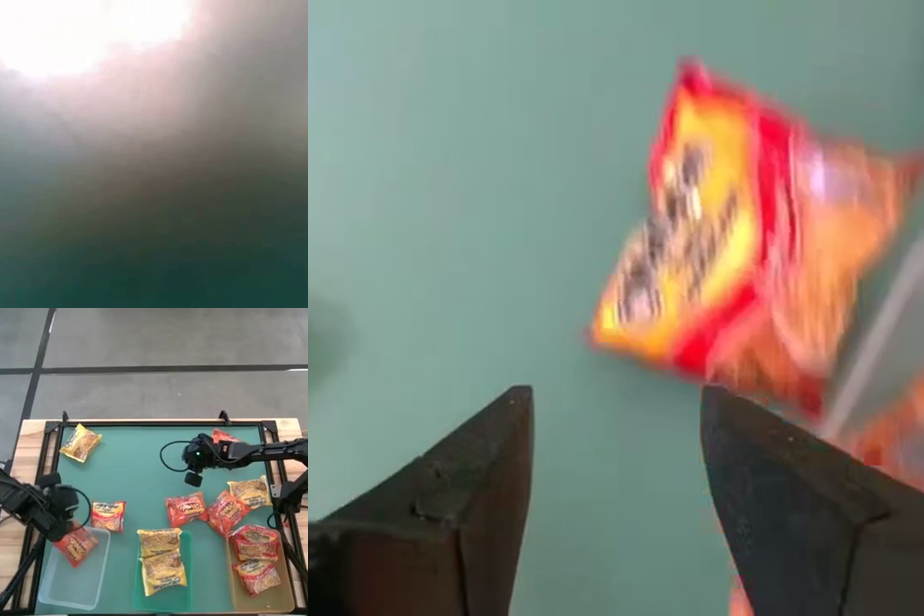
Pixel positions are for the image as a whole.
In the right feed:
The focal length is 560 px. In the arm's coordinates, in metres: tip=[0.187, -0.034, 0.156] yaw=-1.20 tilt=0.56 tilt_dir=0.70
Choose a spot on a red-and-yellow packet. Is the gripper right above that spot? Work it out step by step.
Red-and-yellow packet: at (751, 223)
Spot straight below the gripper: (658, 411)
Error right in the image ≈ 0.043 m
Error up in the image ≈ 0.079 m
Image right, in the arm's axes = (cos(yaw), sin(yaw)) = (cos(-1.20), sin(-1.20)) = (0.362, -0.932)
Image up, in the arm's axes = (-sin(yaw), cos(yaw)) = (0.932, 0.362)
Move = error right × image right + error up × image up = 0.043 × (0.362, -0.932) + 0.079 × (0.932, 0.362) = (0.089, -0.011) m
New position = tip + move = (0.187, -0.034) + (0.089, -0.011) = (0.276, -0.045) m
Length of the move = √(0.089² + (-0.011)²) = 0.090 m
Lined up (within 0.02 m)? 0.090 ≥ 0.02, so no
